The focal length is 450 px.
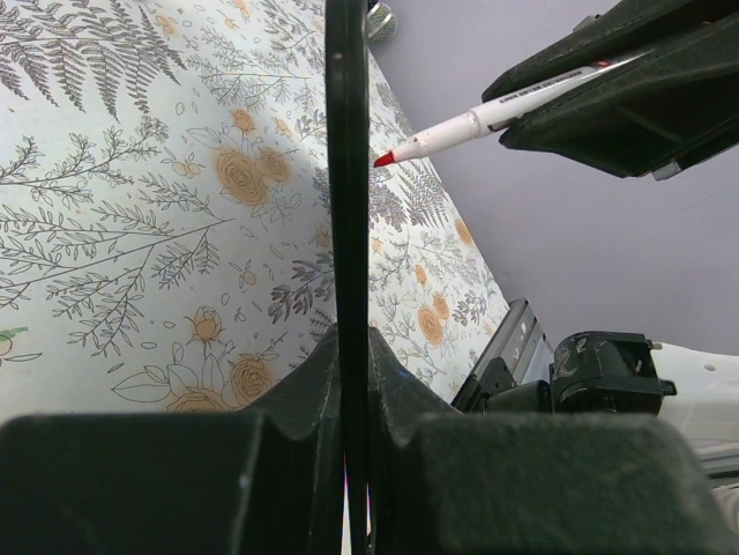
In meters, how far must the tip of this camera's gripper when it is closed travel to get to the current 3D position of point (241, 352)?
0.12

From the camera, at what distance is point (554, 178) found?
0.61 m

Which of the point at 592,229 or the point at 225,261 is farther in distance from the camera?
the point at 592,229

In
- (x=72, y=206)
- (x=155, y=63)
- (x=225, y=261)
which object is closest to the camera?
(x=72, y=206)

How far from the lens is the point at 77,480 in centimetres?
3.1

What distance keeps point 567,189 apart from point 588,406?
0.36m

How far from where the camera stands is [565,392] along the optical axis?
1.144ft

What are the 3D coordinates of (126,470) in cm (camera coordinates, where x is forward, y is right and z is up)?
(3.1, -1.6, -1.3)

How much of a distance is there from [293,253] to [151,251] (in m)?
0.11

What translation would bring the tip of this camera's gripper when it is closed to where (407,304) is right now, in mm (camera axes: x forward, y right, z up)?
(261, 43, -3)

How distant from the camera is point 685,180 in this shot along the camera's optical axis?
1.770 feet

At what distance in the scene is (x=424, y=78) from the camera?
650mm

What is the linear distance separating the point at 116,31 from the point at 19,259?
0.17 metres

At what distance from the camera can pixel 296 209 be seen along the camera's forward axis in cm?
34.2

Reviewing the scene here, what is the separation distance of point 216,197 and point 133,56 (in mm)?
101

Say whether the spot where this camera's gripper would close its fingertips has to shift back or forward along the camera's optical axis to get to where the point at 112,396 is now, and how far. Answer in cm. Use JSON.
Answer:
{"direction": "forward", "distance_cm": 4.0}

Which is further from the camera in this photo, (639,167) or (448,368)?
(448,368)

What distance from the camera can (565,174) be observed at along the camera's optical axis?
1.962 feet

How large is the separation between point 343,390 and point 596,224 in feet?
1.99

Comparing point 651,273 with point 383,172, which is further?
point 651,273

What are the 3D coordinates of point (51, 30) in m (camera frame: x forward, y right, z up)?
(0.240, -0.166, 0.135)

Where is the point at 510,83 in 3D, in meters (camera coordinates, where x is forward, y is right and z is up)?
(0.147, 0.049, 0.065)

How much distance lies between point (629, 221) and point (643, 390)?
336 millimetres

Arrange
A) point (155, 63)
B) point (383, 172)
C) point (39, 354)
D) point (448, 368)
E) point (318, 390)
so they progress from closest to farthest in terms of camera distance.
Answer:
point (318, 390), point (39, 354), point (155, 63), point (448, 368), point (383, 172)

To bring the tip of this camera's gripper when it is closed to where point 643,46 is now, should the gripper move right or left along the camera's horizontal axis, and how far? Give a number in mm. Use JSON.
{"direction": "right", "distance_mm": 98}

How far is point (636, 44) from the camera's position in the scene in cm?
15.0

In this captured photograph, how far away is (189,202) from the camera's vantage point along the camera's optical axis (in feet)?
0.87
